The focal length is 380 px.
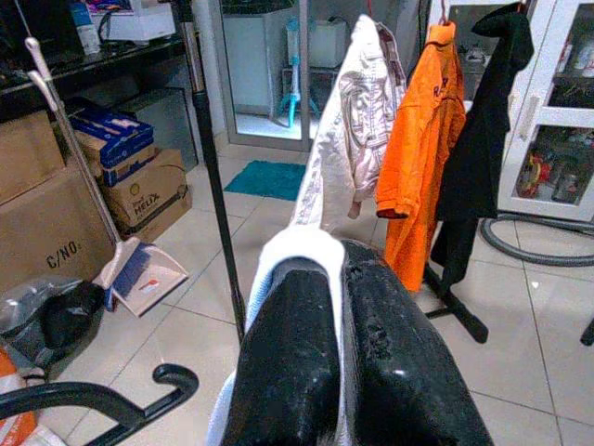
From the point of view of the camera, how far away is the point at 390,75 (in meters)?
0.740

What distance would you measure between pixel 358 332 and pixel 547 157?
5.010 feet

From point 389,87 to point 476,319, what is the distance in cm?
72.2

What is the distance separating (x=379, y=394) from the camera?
5.8 centimetres

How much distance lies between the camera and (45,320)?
3.408 ft

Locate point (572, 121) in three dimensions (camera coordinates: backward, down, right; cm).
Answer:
(-119.4, -31.7, 89.0)

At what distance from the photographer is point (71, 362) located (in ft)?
3.507

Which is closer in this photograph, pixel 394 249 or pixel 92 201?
pixel 394 249

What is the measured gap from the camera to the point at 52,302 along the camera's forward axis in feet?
3.592

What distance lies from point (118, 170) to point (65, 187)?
195 mm

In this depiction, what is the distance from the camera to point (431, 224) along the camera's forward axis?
0.917 metres

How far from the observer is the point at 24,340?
39.11 inches

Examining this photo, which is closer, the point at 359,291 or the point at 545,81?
the point at 359,291

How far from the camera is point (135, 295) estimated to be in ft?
4.132

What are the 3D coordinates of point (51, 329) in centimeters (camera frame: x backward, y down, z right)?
(-102.4, 30.3, -67.6)

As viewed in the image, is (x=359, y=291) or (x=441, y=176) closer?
(x=359, y=291)

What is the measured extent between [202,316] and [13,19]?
3.228 feet

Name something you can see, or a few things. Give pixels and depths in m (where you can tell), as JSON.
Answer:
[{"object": "clothes rack", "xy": [209, 159], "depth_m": 0.767}, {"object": "black garment", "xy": [483, 130]}, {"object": "orange shirt", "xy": [423, 139], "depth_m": 0.724}, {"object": "pale jacket", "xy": [348, 139], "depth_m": 0.767}]
